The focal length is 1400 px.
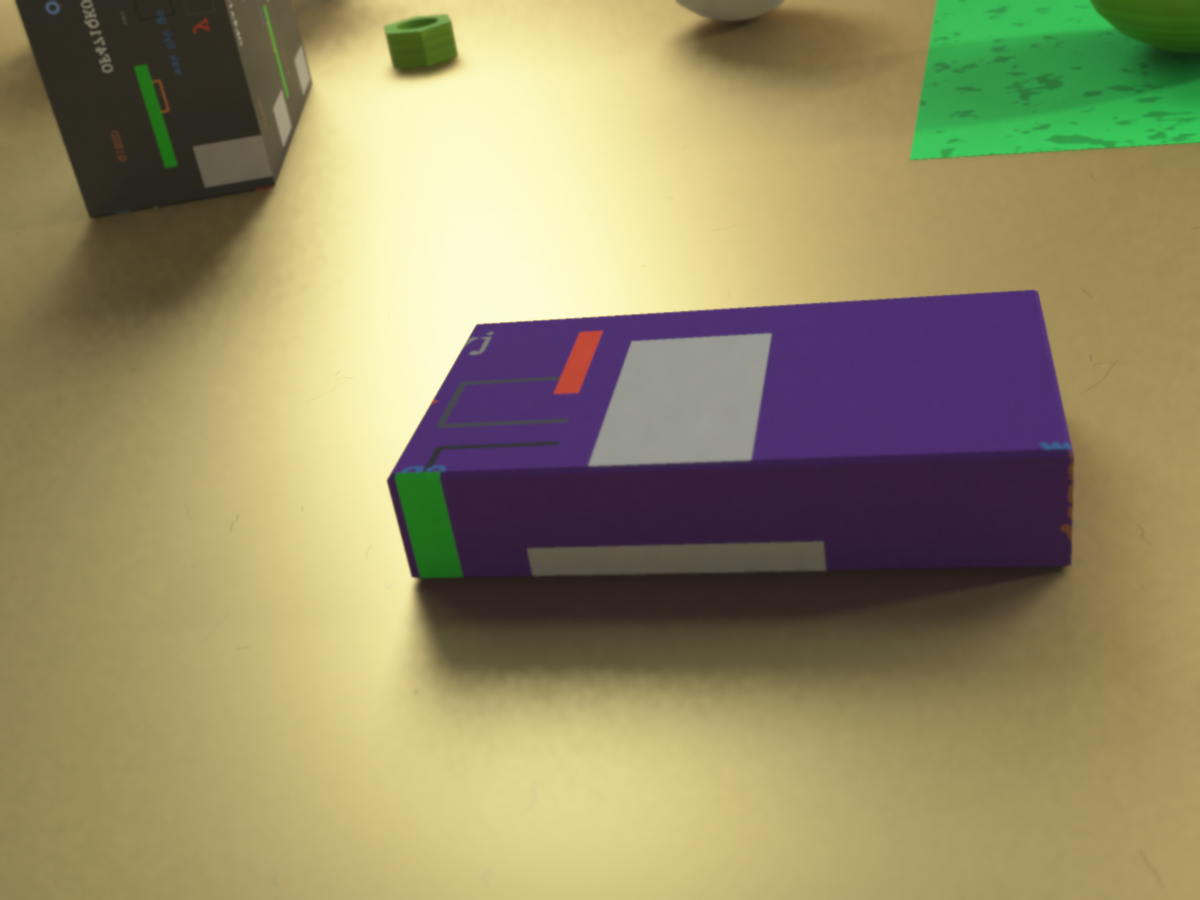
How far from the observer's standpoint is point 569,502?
218 millimetres

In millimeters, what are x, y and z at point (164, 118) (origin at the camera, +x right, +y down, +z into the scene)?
(-130, -99, 419)

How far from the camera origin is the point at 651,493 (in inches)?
8.43

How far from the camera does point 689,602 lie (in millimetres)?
215

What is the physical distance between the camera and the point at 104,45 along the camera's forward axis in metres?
0.408

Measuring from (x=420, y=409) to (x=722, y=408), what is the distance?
0.083m

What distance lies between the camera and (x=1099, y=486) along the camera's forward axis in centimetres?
22.6

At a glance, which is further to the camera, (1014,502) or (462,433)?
(462,433)

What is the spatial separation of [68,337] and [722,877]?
0.247m

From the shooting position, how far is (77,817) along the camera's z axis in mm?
193

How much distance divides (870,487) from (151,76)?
0.959 feet

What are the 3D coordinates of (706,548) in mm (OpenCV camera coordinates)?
(17, 15, 218)

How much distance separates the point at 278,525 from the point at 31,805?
7.1 cm

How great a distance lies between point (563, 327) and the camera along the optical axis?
0.855 feet

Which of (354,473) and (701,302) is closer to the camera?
(354,473)

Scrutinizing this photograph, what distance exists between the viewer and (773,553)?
0.216 metres

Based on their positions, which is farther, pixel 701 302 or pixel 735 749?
pixel 701 302

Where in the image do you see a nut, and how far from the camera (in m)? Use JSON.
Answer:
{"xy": [421, 41], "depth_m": 0.535}
